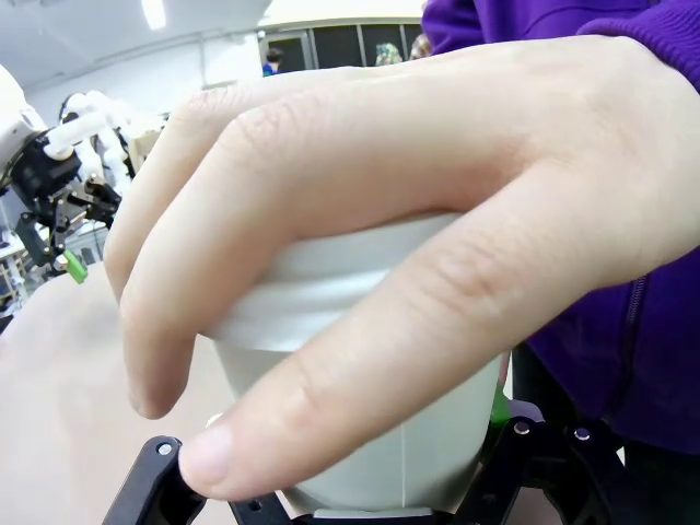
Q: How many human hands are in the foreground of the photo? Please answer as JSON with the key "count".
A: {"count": 1}
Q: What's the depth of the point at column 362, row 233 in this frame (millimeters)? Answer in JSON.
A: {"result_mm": 66}
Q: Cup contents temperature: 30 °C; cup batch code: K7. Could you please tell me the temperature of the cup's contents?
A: 30 °C
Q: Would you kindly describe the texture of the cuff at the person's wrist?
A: The cuff has a ribbed texture with fine parallel ridges.
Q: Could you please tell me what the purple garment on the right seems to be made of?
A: It seems to be made of a soft fabric.
